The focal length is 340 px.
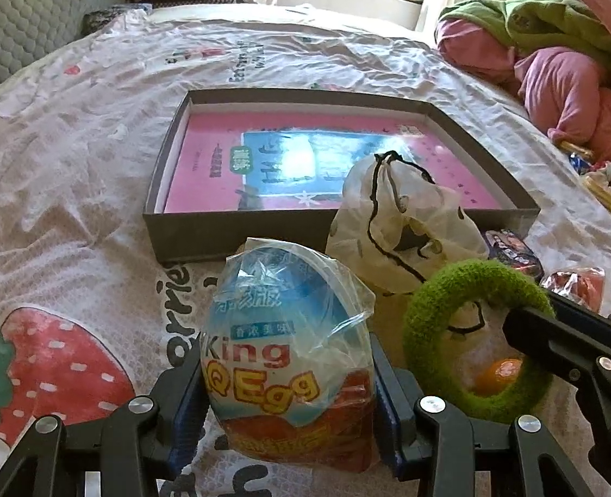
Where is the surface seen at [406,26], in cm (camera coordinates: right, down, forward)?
(94.5, -201.6, 247.4)

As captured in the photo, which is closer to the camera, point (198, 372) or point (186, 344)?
point (198, 372)

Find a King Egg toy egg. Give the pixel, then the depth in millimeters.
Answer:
(288, 362), 76 millimeters

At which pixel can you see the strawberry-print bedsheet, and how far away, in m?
(41,184), 0.219 m

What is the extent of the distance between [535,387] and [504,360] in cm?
4.8

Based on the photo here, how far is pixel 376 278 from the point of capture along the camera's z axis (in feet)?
0.499

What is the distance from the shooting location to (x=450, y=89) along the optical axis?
55.8 cm

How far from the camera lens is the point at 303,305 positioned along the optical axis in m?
0.084

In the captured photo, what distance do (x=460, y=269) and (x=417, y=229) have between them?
51mm

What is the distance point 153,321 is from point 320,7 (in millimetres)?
2941

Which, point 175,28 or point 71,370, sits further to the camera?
point 175,28

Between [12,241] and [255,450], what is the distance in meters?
0.233

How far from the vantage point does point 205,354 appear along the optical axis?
8.3 cm

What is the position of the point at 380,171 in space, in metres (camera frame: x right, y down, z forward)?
(0.040, -0.040, 0.171)

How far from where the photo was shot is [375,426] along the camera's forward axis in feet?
0.273

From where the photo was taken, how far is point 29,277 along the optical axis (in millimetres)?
154

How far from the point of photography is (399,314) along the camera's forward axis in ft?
0.514

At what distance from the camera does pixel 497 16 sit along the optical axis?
28.51 inches
